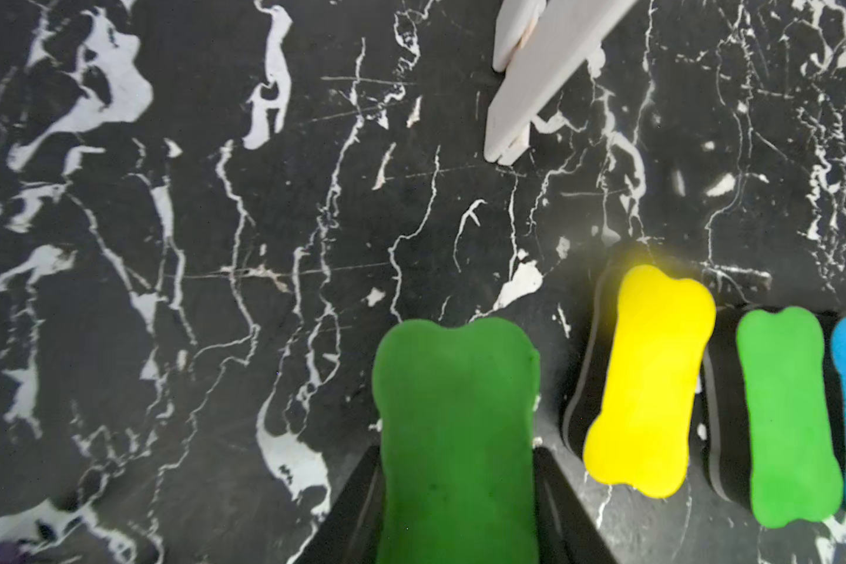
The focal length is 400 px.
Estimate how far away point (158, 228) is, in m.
0.134
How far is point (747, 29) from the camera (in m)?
0.178
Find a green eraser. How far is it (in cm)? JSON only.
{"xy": [456, 380], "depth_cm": 9.1}
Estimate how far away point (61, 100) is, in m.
0.133
